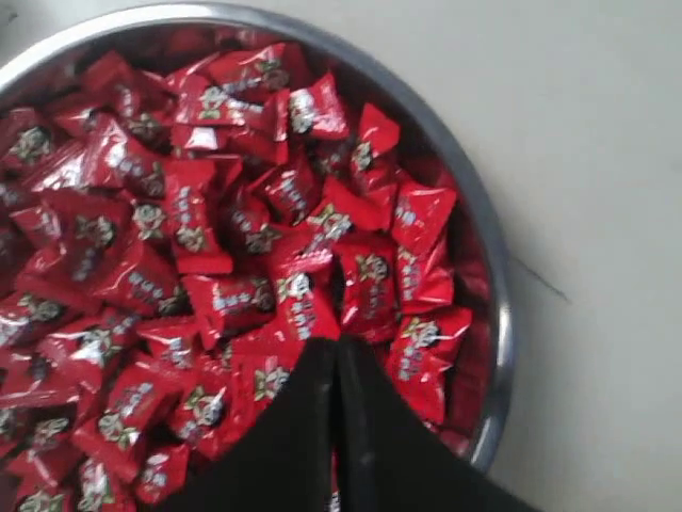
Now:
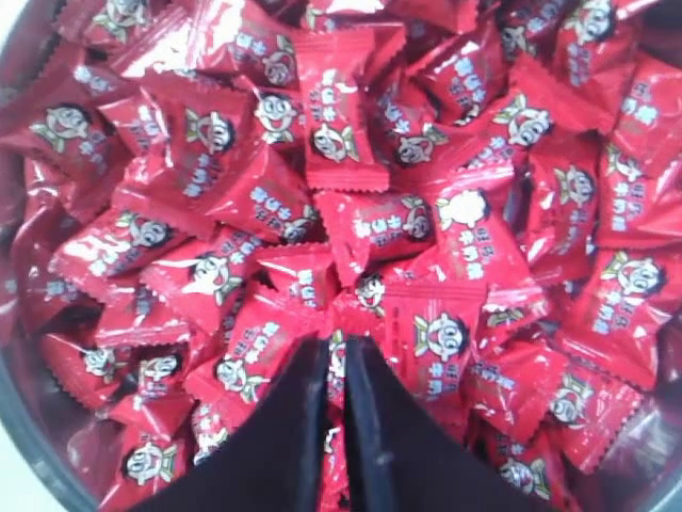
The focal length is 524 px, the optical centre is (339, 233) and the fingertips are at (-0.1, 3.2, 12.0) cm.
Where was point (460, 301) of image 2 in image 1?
[293, 357]
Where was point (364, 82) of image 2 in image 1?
[213, 196]
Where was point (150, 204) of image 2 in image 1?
[46, 287]
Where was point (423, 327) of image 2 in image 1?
[261, 378]
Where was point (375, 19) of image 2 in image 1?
[219, 153]
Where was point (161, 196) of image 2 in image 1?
[55, 281]
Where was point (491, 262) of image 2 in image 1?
[314, 326]
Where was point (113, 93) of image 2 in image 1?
[22, 203]
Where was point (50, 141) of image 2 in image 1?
out of view
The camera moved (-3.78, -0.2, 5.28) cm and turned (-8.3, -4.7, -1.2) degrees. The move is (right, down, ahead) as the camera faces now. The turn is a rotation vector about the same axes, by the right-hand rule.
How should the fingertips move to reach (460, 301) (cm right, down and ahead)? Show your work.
Same point in image 1: (293, 357)
Lens distortion: small
Without the rotation = (293, 357) rotated by (8.3, 4.7, 1.2) degrees = (335, 278)
Disparity in x = 335 - 460 = -125 px
Pixels from centre = 335 - 339 = -4 px
Depth = (focal length * move right - pixels from centre * move ahead) / disparity = (524 * (-3.78) - (-4) * 5.28) / (-125) = (-1980.72 - (-21.12)) / (-125) = -1959.6 / (-125) = 15.7 cm
Right of the camera = (x - centre x) * depth / focal length = (460 - 339) * 15.7 / 524 = 3.6 cm
Down from the camera = (y - centre y) * depth / focal length = (301 - 233) * 15.7 / 524 = 2.0 cm
Offset = (right, down, depth) - fingertips = (3.6, 2.0, 15.7) - (-0.1, 3.2, 12.0) = (3.7, -1.2, 3.7) cm
If I closed now, would that point be between the fingertips? no
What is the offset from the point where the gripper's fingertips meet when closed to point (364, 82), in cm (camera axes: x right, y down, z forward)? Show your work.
Same point in image 1: (213, 196)
Lens distortion: small
Without the rotation = (213, 196) rotated by (8.3, 4.7, 1.2) degrees = (257, 117)
Disparity in x = 257 - 364 = -107 px
Pixels from centre = 257 - 339 = -82 px
Depth = (focal length * move right - pixels from centre * move ahead) / disparity = (524 * (-3.78) - (-82) * 5.28) / (-107) = (-1980.72 - (-432.96)) / (-107) = -1547.76 / (-107) = 14.5 cm
Right of the camera = (x - centre x) * depth / focal length = (364 - 339) * 14.5 / 524 = 0.7 cm
Down from the camera = (y - centre y) * depth / focal length = (82 - 233) * 14.5 / 524 = -4.2 cm
Offset = (right, down, depth) - fingertips = (0.7, -4.2, 14.5) - (-0.1, 3.2, 12.0) = (0.8, -7.4, 2.5) cm
If I closed now, would that point be between the fingertips? no
